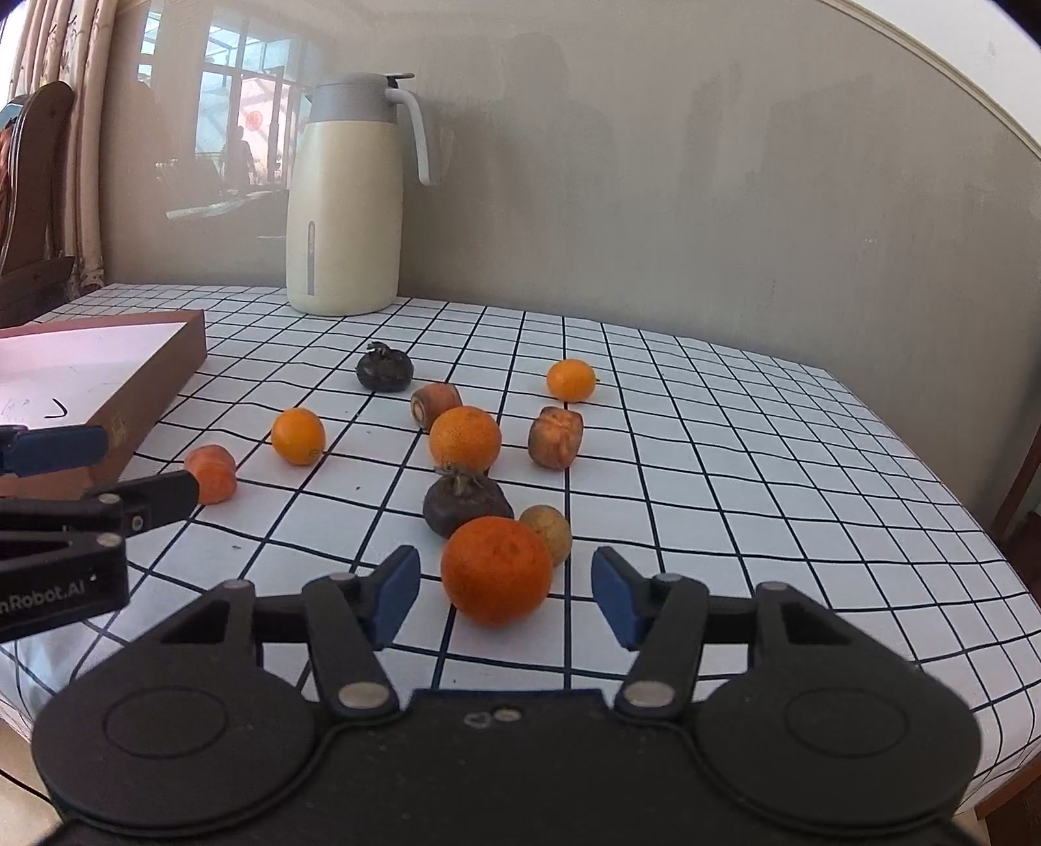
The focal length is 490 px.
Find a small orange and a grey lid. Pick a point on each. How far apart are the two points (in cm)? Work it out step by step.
Small orange: at (496, 568), depth ≈ 17.2 cm
Grey lid: at (352, 95), depth ≈ 38.0 cm
Gap across the image ≈ 42.5 cm
Depth gap = 38.0 - 17.2 = 20.8 cm
Straight-line distance = √(gap across the image² + depth gap²) = √(42.5² + 20.8²) = 47.3 cm
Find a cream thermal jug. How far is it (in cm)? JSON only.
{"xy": [345, 192], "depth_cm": 42.6}
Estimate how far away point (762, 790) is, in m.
0.037
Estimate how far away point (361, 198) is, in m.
0.435
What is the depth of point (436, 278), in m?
0.594
